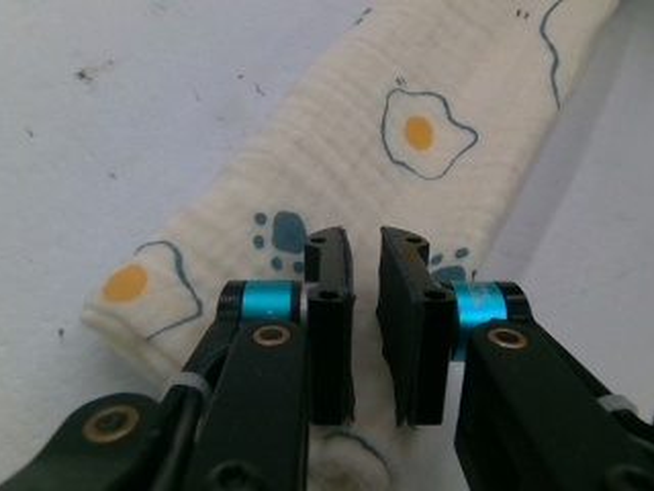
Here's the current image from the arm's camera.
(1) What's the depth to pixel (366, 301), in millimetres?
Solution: About 101 mm from the camera.
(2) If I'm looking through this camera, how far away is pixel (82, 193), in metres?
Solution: Roughly 0.127 m from the viewpoint.
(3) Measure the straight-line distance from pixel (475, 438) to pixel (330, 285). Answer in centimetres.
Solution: roughly 3.4 cm
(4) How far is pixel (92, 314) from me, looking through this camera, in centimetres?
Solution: Close to 8.6 cm.
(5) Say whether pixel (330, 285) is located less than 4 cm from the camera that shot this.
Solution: no
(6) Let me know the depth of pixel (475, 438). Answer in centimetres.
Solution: It's roughly 7.0 cm from the lens.
